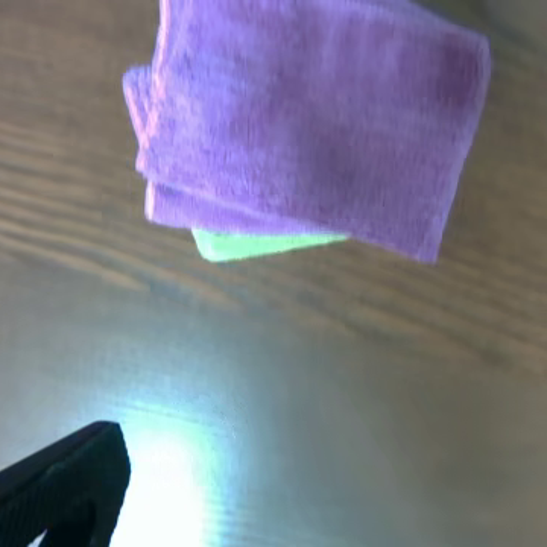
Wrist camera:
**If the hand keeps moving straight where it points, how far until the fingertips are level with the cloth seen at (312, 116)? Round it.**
0.20 m

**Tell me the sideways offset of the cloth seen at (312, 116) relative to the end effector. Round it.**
0.02 m to the left

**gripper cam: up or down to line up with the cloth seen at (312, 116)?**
up

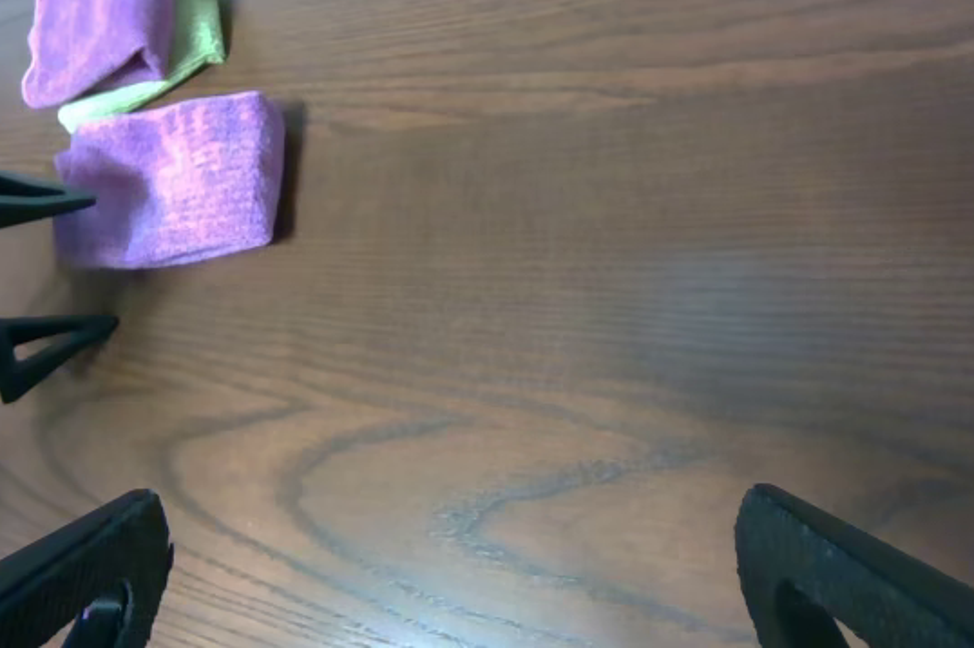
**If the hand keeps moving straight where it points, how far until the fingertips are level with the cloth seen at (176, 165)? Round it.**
0.31 m

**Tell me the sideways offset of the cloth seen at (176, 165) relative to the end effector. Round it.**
0.17 m to the left

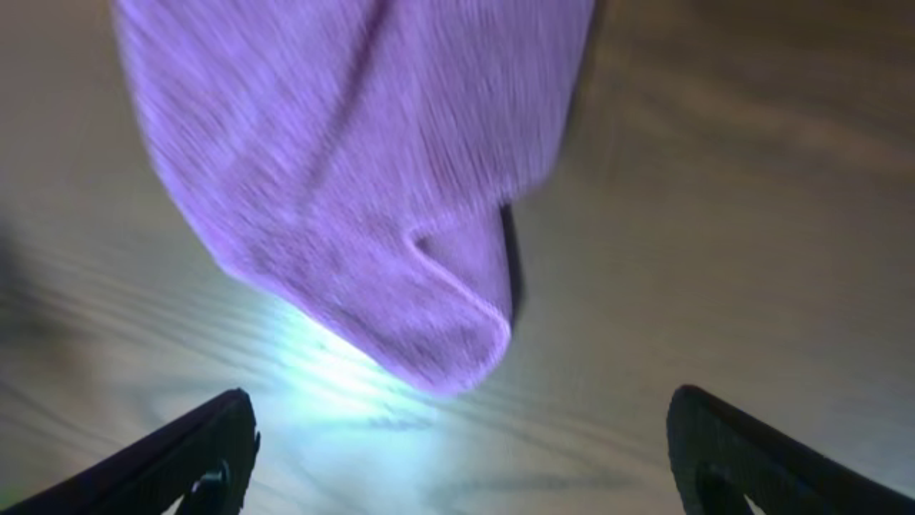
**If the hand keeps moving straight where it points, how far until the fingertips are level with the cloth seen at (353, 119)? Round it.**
0.15 m

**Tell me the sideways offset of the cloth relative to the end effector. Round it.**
0.05 m to the left

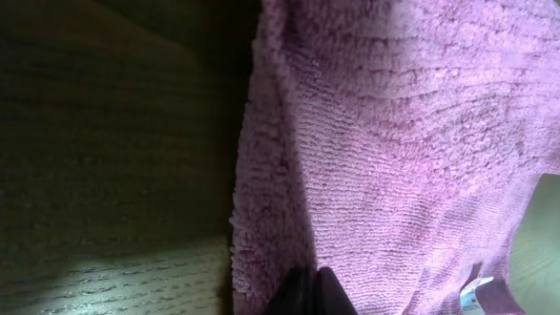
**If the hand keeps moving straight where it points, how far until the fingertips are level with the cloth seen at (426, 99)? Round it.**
0.05 m

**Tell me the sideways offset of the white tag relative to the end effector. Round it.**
0.12 m to the right

